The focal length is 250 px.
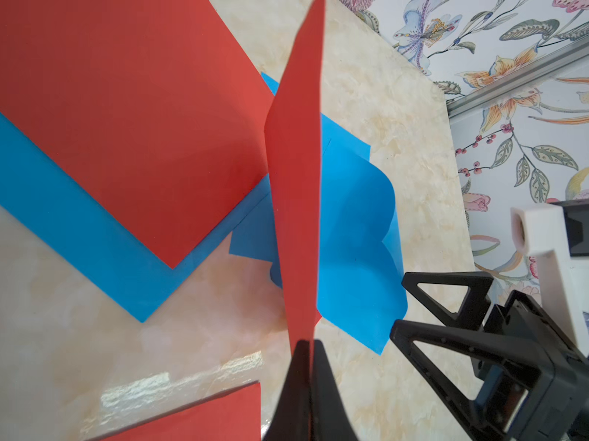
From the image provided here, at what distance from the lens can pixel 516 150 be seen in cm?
56.5

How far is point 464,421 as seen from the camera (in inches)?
5.63

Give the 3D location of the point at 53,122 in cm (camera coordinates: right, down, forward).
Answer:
(-15.2, -5.8, 16.6)

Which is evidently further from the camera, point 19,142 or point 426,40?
point 426,40

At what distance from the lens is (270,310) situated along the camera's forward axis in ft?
0.768

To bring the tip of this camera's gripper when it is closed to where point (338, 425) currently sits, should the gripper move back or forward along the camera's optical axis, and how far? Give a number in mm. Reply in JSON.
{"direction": "back", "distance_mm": 37}

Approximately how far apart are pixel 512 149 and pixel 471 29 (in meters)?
0.297

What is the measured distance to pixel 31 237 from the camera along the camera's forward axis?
154 millimetres

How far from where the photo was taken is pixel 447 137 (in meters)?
0.582

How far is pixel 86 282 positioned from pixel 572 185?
799 mm

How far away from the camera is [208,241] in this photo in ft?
0.692

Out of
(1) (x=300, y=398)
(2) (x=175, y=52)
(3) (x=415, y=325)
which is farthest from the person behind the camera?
(2) (x=175, y=52)

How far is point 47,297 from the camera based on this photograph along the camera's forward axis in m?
0.154

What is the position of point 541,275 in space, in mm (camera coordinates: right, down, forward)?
(171, 36, 160)

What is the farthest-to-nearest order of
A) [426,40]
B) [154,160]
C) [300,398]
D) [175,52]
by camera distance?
[426,40]
[175,52]
[154,160]
[300,398]

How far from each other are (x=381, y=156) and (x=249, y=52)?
23.9 centimetres

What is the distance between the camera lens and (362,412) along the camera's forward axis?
28.0 cm

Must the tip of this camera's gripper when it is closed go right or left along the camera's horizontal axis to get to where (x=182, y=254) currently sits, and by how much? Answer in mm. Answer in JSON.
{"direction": "left", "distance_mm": 92}

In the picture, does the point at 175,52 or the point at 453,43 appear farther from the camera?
the point at 453,43

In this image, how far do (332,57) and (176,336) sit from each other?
0.374m

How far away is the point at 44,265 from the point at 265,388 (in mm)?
177

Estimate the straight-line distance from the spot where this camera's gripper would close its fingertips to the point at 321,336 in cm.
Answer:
18.2

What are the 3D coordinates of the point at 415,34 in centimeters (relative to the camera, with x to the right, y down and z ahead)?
(23.5, -33.7, 45.4)

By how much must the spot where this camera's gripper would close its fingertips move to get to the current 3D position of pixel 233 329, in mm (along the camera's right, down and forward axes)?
(-56, 36, 116)

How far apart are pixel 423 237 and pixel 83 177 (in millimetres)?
457

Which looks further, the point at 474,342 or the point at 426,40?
the point at 426,40

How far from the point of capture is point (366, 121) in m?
0.380
